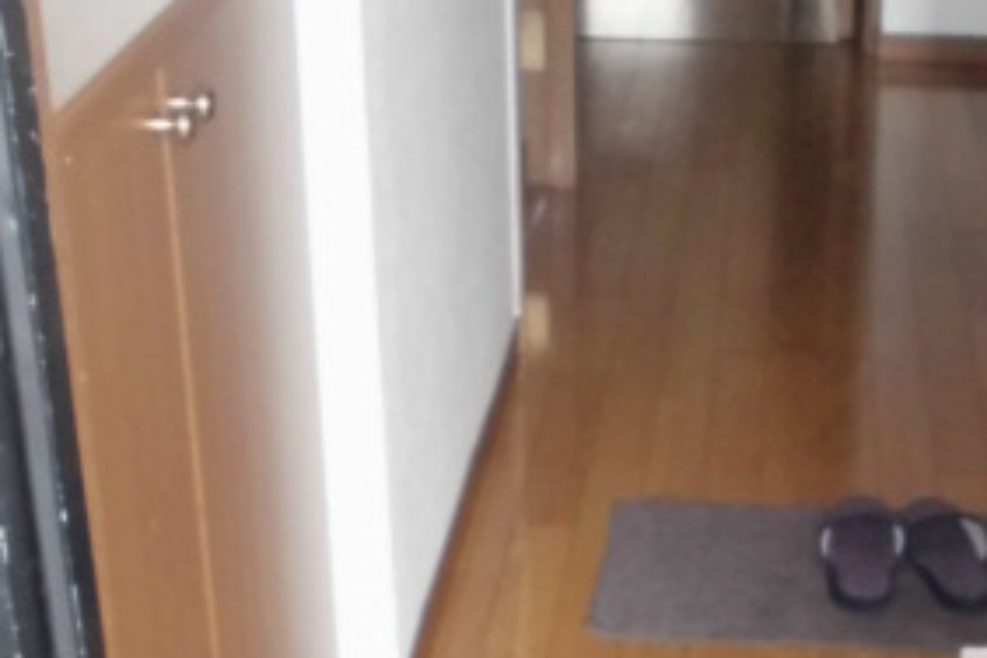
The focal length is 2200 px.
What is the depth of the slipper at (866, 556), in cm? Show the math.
Edge pixels: (860, 499), (860, 613)
Physical size across the line of sight: about 13.7 cm
Size in pixels = 613 - 499 = 114 px
Depth = focal length * physical size / size in pixels = 2200 * 13.7 / 114 = 264.4 cm
